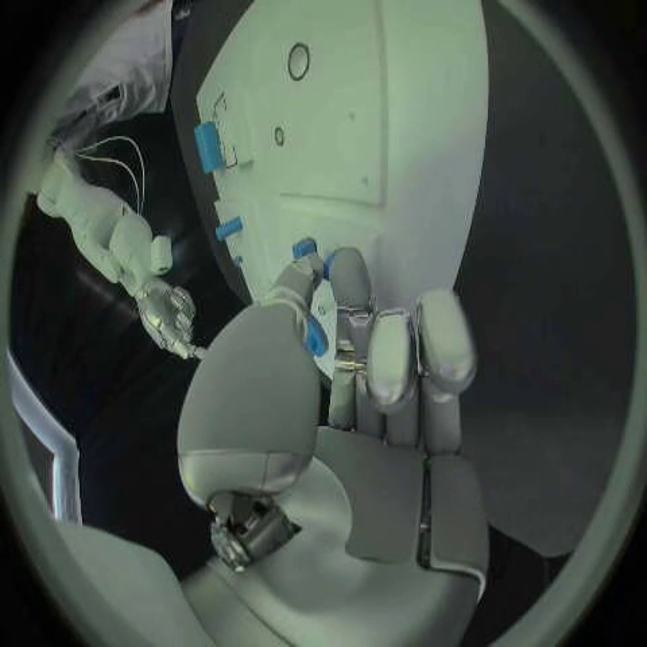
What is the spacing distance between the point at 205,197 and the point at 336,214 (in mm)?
487

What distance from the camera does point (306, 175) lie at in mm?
121

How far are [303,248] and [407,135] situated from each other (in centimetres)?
9.8

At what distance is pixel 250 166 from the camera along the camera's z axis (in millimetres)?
169

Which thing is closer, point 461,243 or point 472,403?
point 461,243

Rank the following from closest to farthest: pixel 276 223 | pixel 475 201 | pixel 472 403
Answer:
pixel 475 201, pixel 472 403, pixel 276 223

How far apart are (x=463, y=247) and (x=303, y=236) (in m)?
0.13

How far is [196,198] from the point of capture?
0.49 m

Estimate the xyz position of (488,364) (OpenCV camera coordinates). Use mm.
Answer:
(110, 23, 93)

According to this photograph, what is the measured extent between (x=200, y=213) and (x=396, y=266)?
28.38 inches

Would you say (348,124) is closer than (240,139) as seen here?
Yes

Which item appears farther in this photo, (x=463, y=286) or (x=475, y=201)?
(x=463, y=286)

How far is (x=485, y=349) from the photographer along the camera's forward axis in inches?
3.56

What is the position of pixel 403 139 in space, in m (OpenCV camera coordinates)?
(0.040, -0.075, 0.071)

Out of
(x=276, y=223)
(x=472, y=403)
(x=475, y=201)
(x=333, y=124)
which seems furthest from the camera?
(x=276, y=223)

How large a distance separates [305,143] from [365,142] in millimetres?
49

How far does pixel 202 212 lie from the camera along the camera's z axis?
19.17 inches

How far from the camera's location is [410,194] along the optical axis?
0.276 feet

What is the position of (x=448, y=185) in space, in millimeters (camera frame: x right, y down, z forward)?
(60, -54, 68)

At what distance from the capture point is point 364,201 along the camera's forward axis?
0.10 m

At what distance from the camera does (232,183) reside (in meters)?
0.22

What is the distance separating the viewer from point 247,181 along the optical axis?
18.7cm

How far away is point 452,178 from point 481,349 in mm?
85
